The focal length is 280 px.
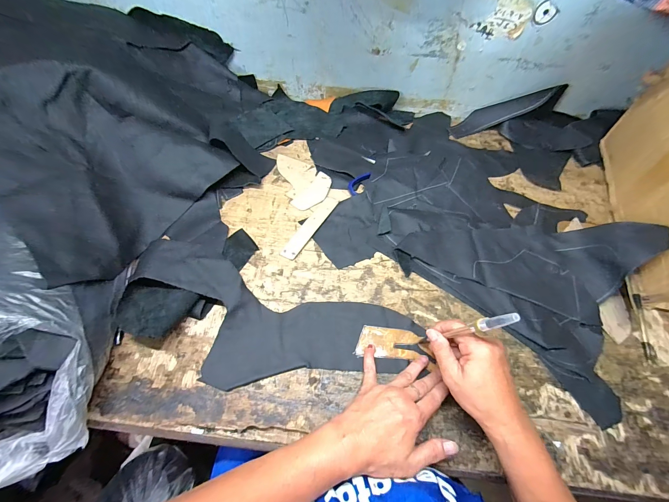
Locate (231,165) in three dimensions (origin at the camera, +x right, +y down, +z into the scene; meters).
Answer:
(-0.174, -0.144, 0.477)

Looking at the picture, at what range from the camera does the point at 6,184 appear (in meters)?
0.338

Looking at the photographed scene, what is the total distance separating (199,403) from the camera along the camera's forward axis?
333mm

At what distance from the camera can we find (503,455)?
0.880 feet

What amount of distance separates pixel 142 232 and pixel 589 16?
0.766 meters

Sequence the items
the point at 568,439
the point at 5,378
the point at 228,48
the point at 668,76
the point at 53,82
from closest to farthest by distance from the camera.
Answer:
the point at 5,378
the point at 568,439
the point at 53,82
the point at 668,76
the point at 228,48

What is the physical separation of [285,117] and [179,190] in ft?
0.876

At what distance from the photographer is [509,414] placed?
268 millimetres

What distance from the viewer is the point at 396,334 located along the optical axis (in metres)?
0.382

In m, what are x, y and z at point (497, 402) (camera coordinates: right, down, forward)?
(0.155, 0.144, 0.269)

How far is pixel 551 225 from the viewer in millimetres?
476

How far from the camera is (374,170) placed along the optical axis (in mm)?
510

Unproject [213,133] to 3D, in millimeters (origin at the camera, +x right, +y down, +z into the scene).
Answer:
(-199, -194, 467)

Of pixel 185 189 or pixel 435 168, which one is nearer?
pixel 185 189

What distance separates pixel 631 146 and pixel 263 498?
71.9 cm

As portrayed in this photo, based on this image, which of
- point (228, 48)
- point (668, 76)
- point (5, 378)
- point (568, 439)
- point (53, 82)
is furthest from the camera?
point (228, 48)

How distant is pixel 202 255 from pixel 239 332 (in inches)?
4.77

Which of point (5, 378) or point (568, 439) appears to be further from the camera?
point (568, 439)

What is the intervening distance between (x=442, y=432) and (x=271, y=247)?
0.331 meters

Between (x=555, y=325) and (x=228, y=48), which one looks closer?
(x=555, y=325)

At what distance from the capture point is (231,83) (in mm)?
572

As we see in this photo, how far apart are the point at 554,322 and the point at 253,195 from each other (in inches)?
19.49

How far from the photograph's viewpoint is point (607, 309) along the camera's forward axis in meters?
0.407
